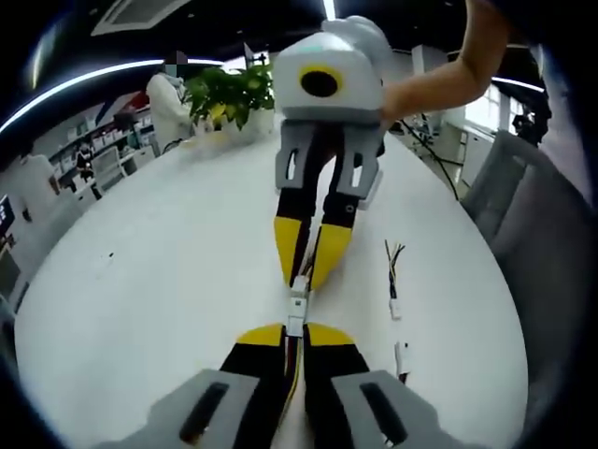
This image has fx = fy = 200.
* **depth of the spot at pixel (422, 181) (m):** 0.320
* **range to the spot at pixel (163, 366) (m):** 0.109
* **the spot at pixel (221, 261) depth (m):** 0.204
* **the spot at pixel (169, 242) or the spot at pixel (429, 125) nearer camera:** spot at pixel (169, 242)
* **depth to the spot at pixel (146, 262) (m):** 0.209
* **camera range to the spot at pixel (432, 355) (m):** 0.103
